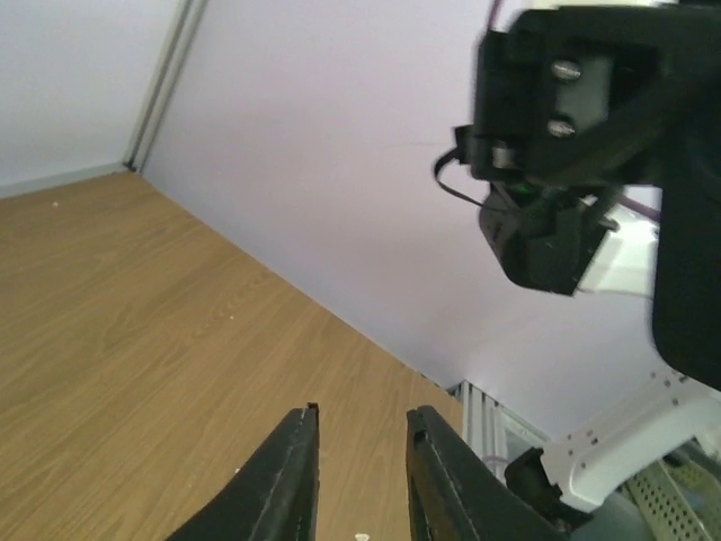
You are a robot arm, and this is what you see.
the point at (x=134, y=493) depth value (millimetres) = 377
camera-nearest of the point at (x=704, y=238) and the point at (x=553, y=318) = point at (x=704, y=238)
depth reading for the point at (x=174, y=371) (millimetres) = 492
lens-to-point at (x=718, y=395) distance (millimetres) = 377
depth reading for the point at (x=231, y=257) (millimetres) = 717
